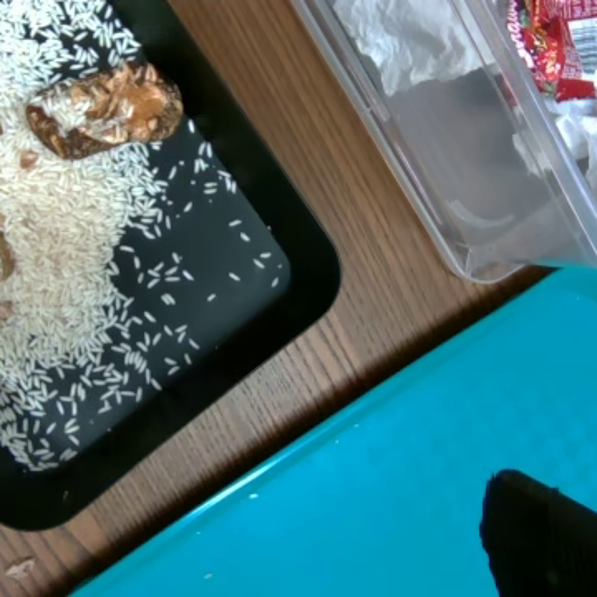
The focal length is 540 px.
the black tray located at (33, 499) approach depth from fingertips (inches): 4
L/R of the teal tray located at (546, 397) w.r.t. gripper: right
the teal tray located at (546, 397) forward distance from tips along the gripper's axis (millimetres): 190
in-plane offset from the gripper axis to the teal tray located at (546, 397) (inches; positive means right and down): (7, 5)
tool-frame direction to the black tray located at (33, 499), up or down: down
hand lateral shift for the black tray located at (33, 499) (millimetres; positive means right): -88
